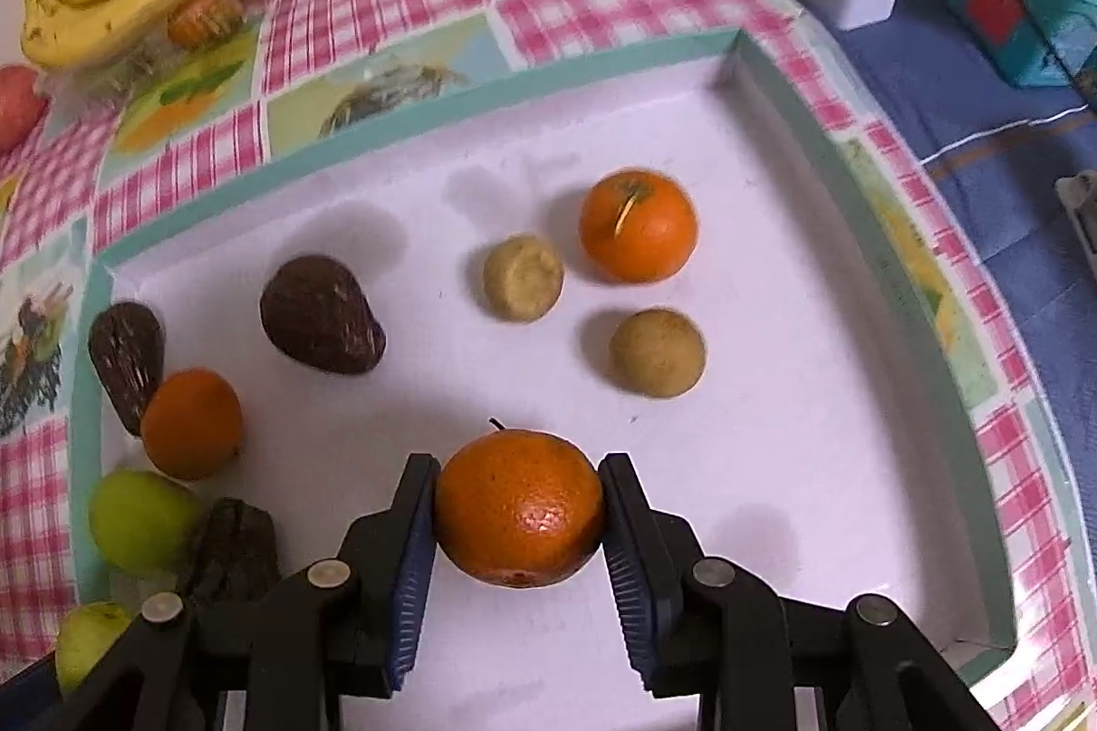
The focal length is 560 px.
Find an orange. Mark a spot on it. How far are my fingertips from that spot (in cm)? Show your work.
Where the fingertips would meet: at (517, 479), depth ≈ 12.9 cm
Orange: at (517, 499), depth ≈ 10.6 cm
Forward = object depth - fingertip depth = 10.6 - 12.9 = -2.3 cm
Right of the fingertips ≈ 0.0 cm
Down from the fingertips ≈ -0.3 cm
Distance = sqrt(forward^2 + right^2 + down^2) = sqrt((-2.3)^2 + 0.0^2 + (-0.3)^2) = 2.3 cm
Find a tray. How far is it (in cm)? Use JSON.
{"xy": [820, 458], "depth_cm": 14.6}
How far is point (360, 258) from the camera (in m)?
0.20
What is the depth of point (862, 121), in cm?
18.8
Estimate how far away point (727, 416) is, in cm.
15.7
